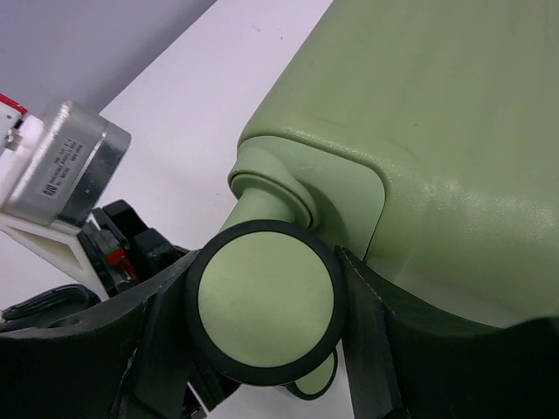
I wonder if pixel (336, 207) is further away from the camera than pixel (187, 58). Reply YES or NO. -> NO
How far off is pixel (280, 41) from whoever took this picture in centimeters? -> About 57.0 cm
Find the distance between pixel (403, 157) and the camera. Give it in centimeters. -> About 14.0 cm
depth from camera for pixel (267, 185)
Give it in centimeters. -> About 15.2 cm
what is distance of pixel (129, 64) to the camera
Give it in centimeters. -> About 57.4 cm
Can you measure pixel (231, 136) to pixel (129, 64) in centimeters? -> About 25.4 cm
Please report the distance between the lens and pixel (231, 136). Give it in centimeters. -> About 48.2 cm
